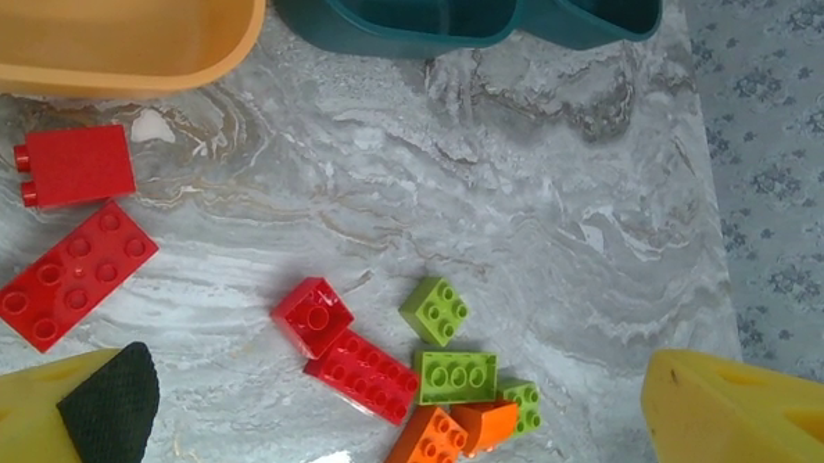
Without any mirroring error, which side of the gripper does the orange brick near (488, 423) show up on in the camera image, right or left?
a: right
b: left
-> a: right
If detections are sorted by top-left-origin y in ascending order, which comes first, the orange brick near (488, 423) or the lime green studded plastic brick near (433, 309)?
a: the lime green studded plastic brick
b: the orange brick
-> a: the lime green studded plastic brick
